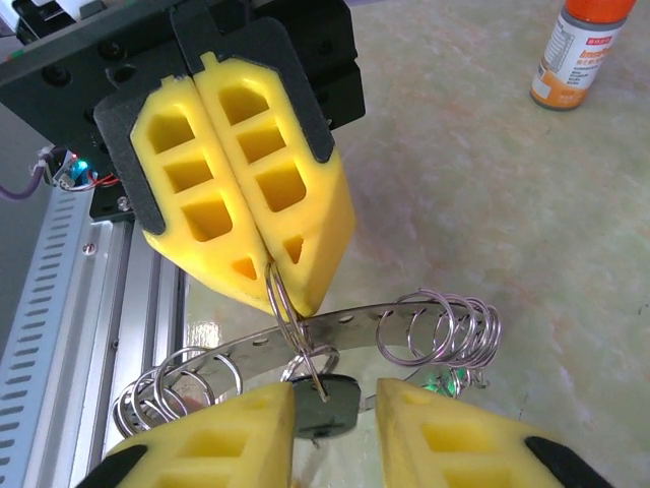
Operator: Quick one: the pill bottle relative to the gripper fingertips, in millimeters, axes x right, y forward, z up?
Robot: [221, 239, 223]
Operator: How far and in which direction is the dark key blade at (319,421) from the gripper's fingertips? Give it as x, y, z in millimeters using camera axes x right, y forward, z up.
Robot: [-4, 18, -13]
